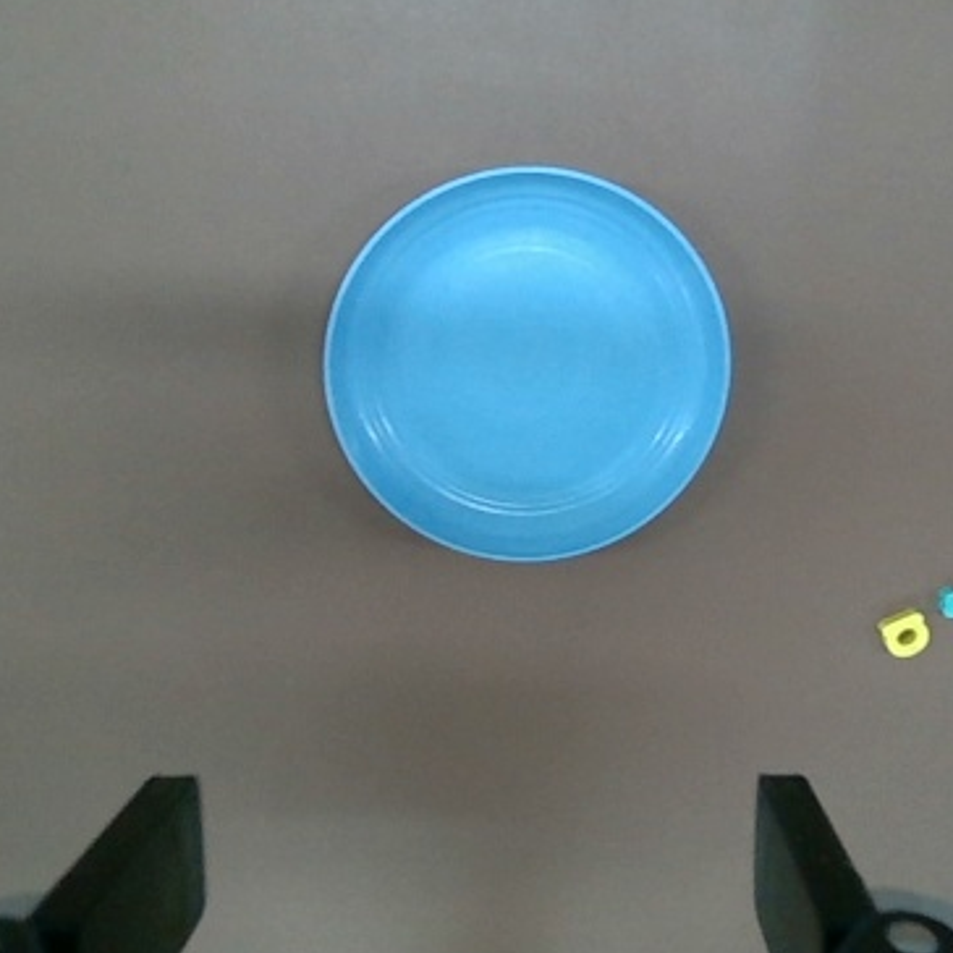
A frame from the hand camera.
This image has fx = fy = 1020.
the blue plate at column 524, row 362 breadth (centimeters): 19.9
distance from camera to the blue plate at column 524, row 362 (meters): 0.515
